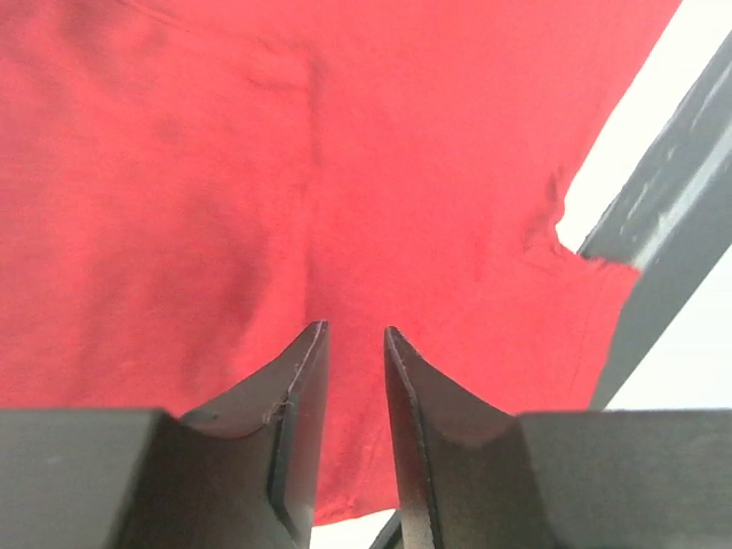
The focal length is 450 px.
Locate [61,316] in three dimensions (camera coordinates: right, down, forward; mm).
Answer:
(-132, 17, 198)

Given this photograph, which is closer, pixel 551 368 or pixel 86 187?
pixel 86 187

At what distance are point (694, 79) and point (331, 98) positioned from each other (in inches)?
8.37

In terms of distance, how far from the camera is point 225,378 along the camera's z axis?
9.32 inches

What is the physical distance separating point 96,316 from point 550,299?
256 mm

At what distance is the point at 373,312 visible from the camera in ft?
0.809

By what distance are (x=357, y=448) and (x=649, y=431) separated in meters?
0.271

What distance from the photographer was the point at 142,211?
0.191m

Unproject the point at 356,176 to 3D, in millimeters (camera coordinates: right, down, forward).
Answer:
(0, -49, 214)

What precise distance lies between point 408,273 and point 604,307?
0.152 m

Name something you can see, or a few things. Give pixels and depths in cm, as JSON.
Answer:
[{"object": "cloth", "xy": [229, 172], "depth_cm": 19.6}]

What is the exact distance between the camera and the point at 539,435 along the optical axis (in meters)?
0.033

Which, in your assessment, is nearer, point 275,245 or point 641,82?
point 275,245

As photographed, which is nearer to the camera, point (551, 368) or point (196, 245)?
point (196, 245)

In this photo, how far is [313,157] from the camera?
20.5 centimetres

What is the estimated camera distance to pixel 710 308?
13.40 inches

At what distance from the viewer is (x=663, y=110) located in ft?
0.830

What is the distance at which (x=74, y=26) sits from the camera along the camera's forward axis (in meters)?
0.160
